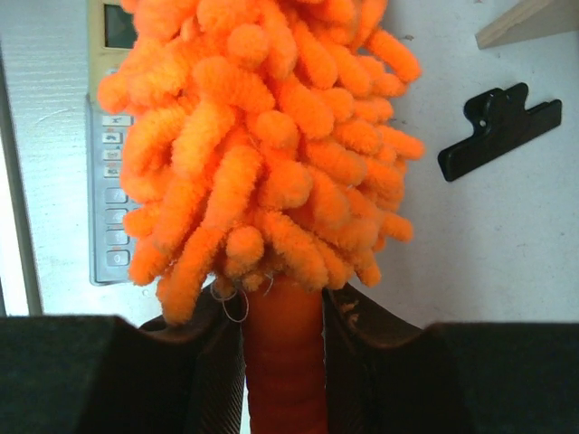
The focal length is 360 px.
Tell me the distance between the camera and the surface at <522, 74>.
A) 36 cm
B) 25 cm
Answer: B)
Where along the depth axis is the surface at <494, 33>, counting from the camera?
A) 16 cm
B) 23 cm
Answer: B)
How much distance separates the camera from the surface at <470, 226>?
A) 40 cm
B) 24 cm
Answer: B)
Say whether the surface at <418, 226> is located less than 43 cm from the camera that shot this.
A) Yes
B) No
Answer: A)
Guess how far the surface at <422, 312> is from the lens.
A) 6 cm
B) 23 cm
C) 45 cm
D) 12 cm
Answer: B)
